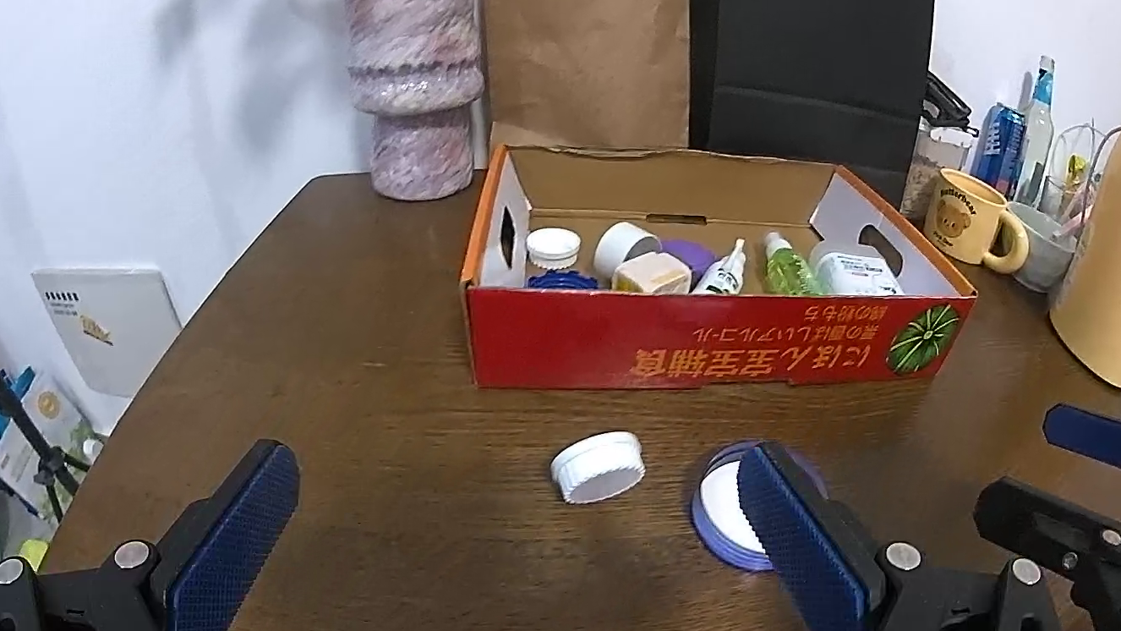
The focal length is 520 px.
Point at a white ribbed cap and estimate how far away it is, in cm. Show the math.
Pixel: (598, 468)
Edge pixels: (553, 483), (641, 453)
Apparent span = √((641 − 553)² + (483 − 453)²) = 93 px
True span ≈ 4.0 cm
Distance = focal length × true span / apparent span = 520 × 4.0 / 93 = 22.4 cm
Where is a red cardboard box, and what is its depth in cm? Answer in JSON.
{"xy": [715, 339], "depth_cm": 26.1}
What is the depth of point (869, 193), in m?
0.37
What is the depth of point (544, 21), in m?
0.46
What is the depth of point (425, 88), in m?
0.43
